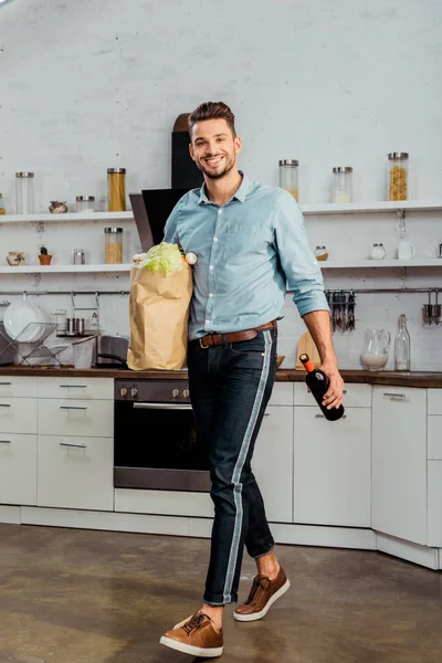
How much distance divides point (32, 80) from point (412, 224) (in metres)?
2.56

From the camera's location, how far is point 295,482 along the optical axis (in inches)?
163

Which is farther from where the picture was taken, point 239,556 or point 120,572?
point 120,572

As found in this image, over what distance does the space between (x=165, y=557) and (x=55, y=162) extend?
2.64m

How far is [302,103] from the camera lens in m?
4.84

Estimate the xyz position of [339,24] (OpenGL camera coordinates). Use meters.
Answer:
(0.68, 1.74, -4.78)

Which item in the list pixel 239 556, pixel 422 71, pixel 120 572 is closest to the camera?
pixel 239 556

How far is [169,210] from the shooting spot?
4.73 metres

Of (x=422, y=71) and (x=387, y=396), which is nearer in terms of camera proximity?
(x=387, y=396)

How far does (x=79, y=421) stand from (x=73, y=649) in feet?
6.16

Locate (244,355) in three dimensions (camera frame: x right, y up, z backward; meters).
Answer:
(0.07, -0.07, -2.63)

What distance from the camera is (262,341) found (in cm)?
266

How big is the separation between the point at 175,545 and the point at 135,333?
1.78 meters

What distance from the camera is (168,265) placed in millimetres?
2633

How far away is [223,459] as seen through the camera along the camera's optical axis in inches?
102

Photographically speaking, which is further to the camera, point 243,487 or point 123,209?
point 123,209

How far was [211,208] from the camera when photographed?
2.75 metres

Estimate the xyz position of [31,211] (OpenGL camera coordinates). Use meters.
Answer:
(-1.17, 0.74, -5.21)

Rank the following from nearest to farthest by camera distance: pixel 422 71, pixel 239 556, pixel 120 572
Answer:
pixel 239 556 → pixel 120 572 → pixel 422 71

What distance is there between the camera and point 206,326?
8.75 feet

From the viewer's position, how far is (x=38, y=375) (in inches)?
179

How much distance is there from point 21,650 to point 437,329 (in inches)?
113

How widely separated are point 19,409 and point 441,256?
96.2 inches
